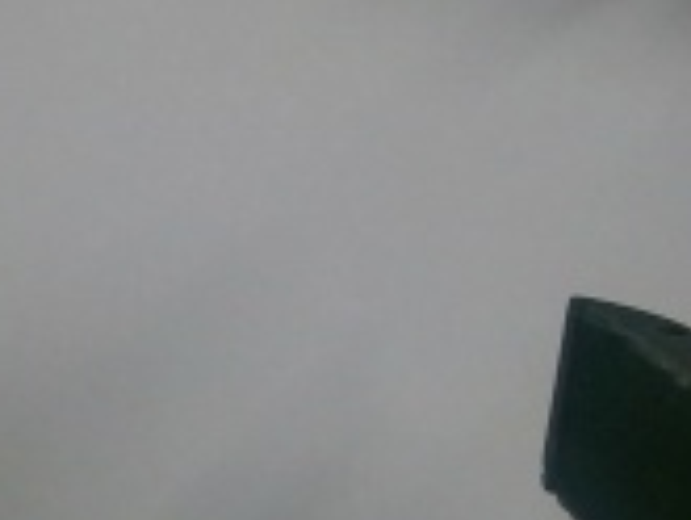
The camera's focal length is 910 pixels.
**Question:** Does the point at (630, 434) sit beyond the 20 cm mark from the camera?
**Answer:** no

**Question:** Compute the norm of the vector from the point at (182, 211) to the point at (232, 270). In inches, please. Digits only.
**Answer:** 0.9

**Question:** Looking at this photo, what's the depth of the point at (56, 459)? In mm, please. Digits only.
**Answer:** 184

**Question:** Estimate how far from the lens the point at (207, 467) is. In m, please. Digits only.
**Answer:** 0.193

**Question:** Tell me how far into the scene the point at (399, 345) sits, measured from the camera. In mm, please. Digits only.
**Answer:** 228

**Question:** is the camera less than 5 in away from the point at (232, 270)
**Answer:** no

